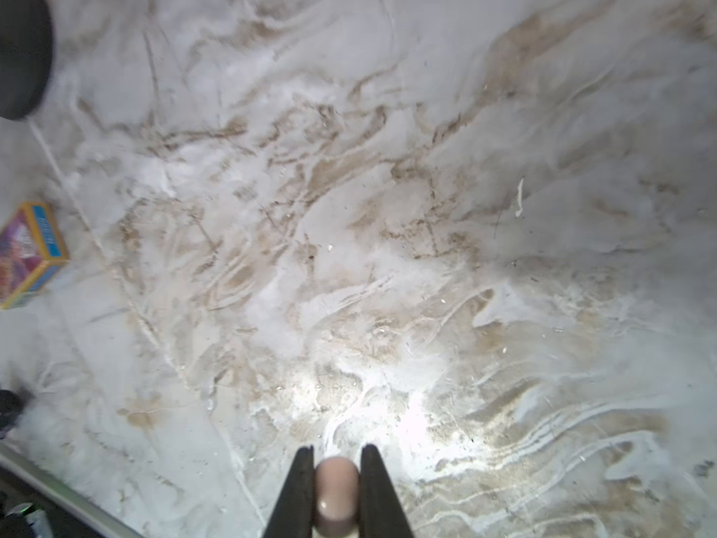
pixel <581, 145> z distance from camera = 17.3 centimetres
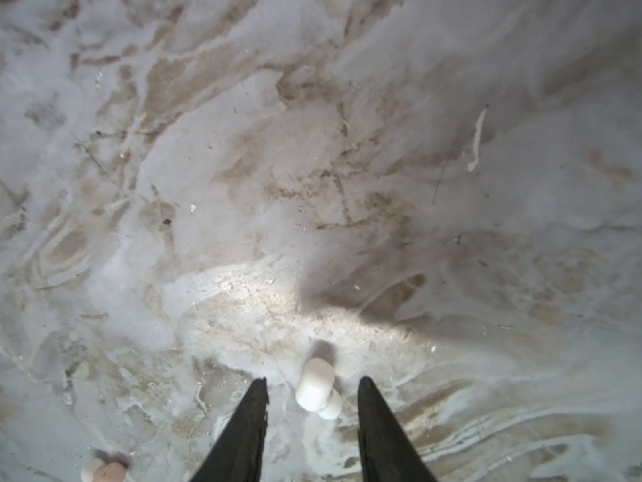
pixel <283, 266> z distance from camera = 11.5 centimetres
